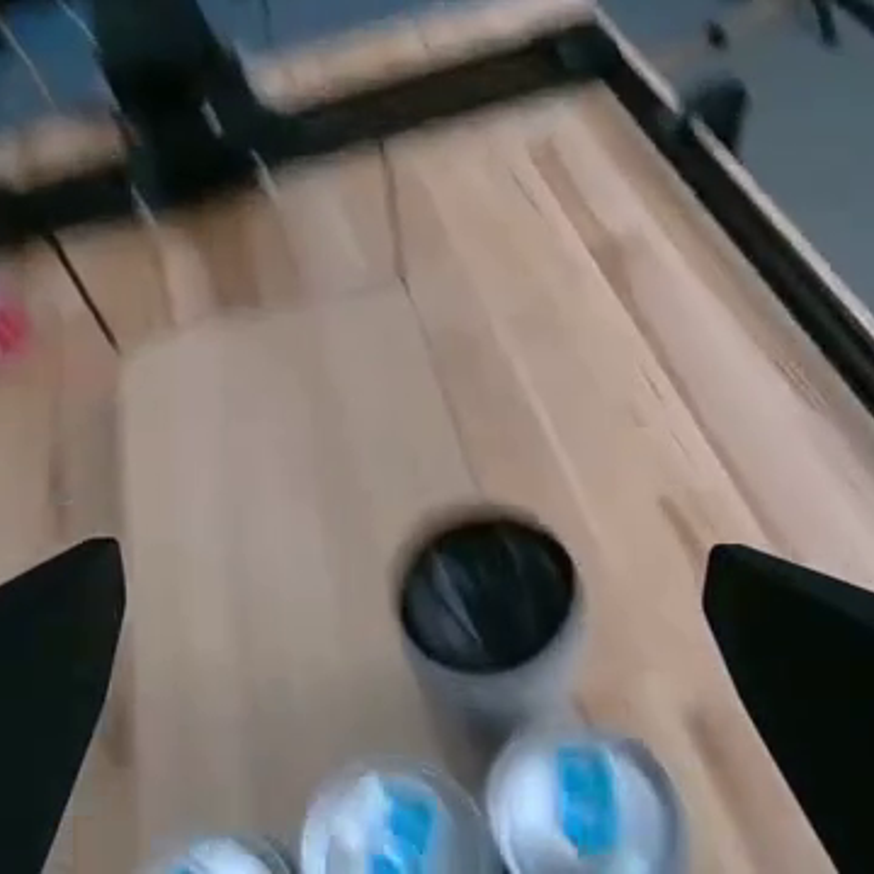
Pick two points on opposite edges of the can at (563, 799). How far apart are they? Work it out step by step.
Real span ≈ 5.1 cm
Edge pixels: (486, 799), (676, 799)
Span in the image = 676 − 486 = 190 px
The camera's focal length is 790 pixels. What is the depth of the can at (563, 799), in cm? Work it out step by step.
Distance from the camera = focal length × real span ÷ span in the image = 790 × 5.1 ÷ 190 = 21.2 cm
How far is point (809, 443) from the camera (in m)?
0.461
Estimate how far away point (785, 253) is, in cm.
52.9
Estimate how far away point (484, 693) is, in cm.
21.8
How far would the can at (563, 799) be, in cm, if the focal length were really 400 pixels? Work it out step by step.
Distance from the camera = focal length × real span ÷ span in the image = 400 × 5.1 ÷ 190 = 10.7 cm
